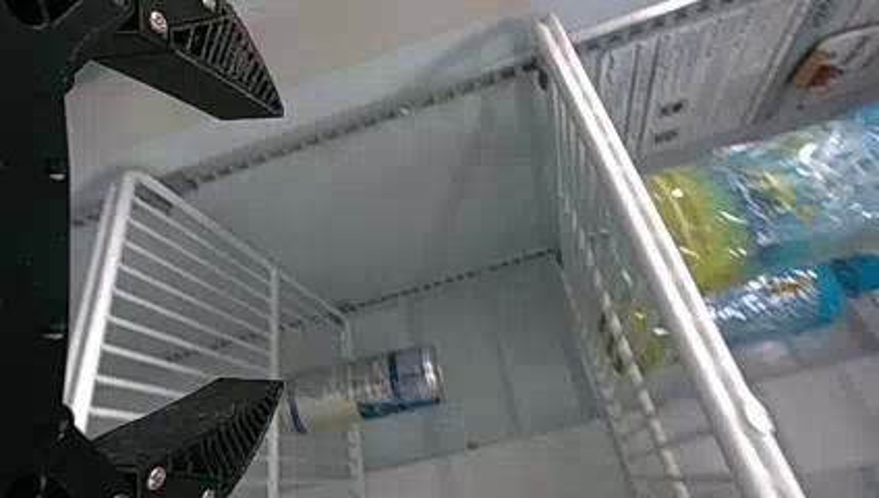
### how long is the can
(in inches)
about 5.1in

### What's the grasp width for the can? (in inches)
about 1.8in

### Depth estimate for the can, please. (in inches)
about 14.4in

